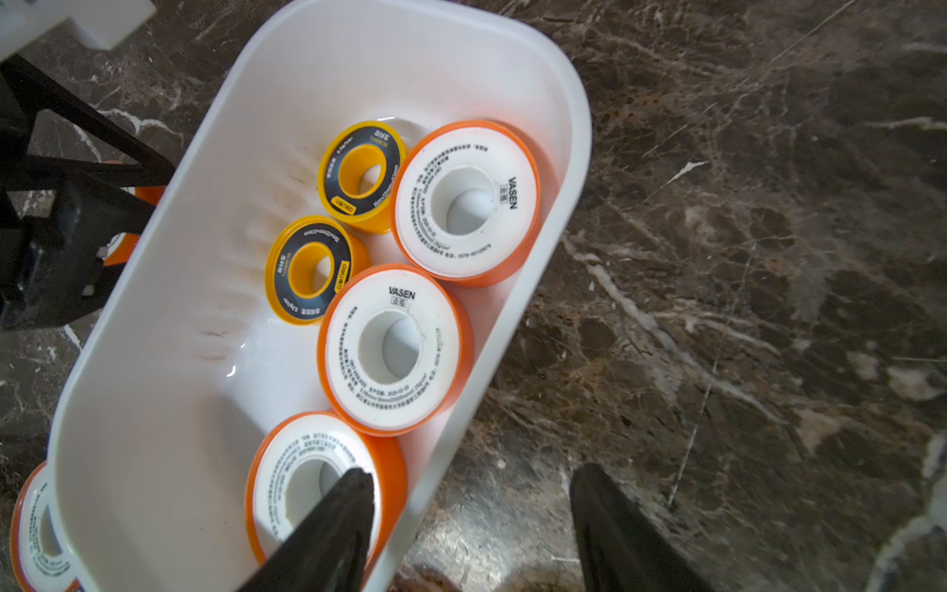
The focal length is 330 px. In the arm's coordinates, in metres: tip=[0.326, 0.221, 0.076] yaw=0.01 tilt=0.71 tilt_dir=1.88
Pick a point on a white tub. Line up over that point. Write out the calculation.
White tub: pixel (192, 371)
Going straight down, the gripper lands at: (507, 439)
Gap right in the image: about -0.178 m
Gap up in the image: about 0.029 m
Image right, in the arm's axes = (cos(yaw), sin(yaw)) = (cos(0.01), sin(0.01)) = (1.000, 0.010)
Image up, in the arm's axes = (-sin(yaw), cos(yaw)) = (-0.010, 1.000)
Move = gap right * image right + gap up * image up = -0.178 * (1.000, 0.010) + 0.029 * (-0.010, 1.000) = (-0.178, 0.027) m
New position = tip + move = (0.326, 0.221) + (-0.178, 0.027) = (0.148, 0.248) m
Length of the move = sqrt((-0.178)^2 + 0.027^2) = 0.180 m
Lined up to begin with (within 0.02 m)? 0.180 >= 0.02, so no
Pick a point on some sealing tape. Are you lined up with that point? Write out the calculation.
Sealing tape: pixel (373, 393)
Going straight down, the gripper lands at: (507, 439)
Gap right in the image: about -0.057 m
Gap up in the image: about 0.021 m
Image right, in the arm's axes = (cos(yaw), sin(yaw)) = (cos(0.01), sin(0.01)) = (1.000, 0.010)
Image up, in the arm's axes = (-sin(yaw), cos(yaw)) = (-0.010, 1.000)
Move = gap right * image right + gap up * image up = -0.057 * (1.000, 0.010) + 0.021 * (-0.010, 1.000) = (-0.057, 0.020) m
New position = tip + move = (0.326, 0.221) + (-0.057, 0.020) = (0.269, 0.241) m
Length of the move = sqrt((-0.057)^2 + 0.020^2) = 0.060 m
Lined up (within 0.02 m)? 0.060 >= 0.02, so no
